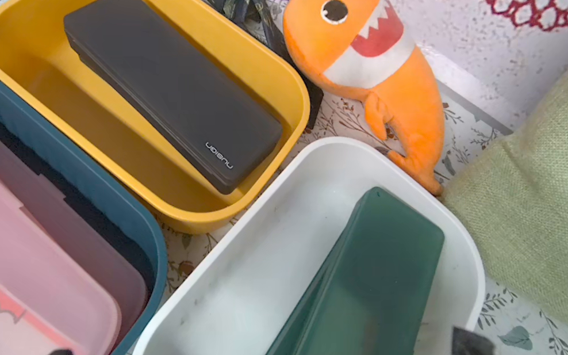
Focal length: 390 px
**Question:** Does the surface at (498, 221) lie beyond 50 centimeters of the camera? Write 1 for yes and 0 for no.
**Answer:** 0

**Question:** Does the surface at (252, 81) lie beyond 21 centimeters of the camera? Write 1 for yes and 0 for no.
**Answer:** 1

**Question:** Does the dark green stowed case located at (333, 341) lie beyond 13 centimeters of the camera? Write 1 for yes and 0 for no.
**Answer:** 1

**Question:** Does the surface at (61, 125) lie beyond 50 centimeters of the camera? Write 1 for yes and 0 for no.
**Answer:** 0

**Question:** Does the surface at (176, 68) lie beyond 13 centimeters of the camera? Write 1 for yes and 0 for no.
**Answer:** 1

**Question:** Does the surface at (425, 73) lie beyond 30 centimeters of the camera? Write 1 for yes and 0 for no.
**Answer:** 1

